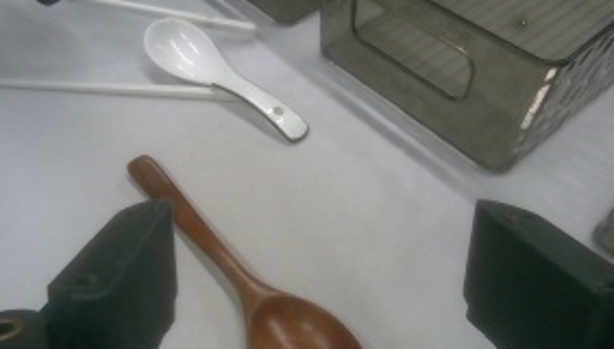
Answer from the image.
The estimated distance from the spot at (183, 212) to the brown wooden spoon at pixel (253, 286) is two inches.
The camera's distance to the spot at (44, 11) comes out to fifteen inches.
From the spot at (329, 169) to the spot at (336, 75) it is three inches.
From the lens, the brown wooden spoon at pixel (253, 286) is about eight inches away.
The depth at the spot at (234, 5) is fifteen inches.
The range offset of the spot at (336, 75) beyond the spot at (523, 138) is three inches.
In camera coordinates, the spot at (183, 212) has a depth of ten inches.
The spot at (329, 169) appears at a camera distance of eleven inches.
